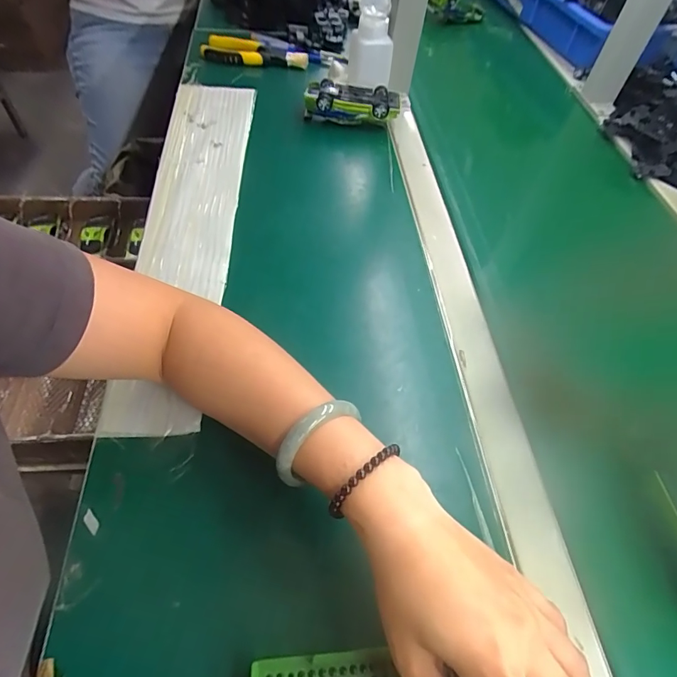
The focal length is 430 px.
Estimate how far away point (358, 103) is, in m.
0.593
